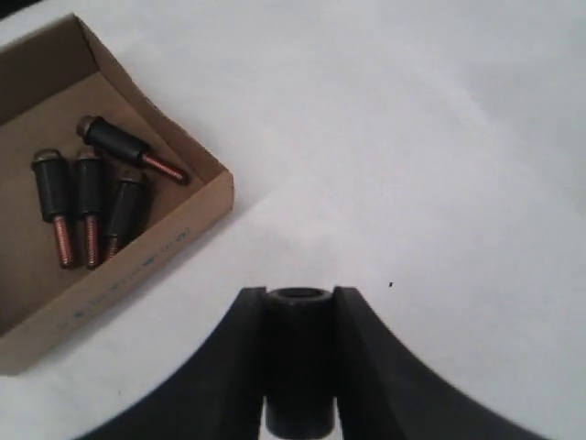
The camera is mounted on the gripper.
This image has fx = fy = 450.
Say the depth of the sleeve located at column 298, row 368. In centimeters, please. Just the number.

10.2

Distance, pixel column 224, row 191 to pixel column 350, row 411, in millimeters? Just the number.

175

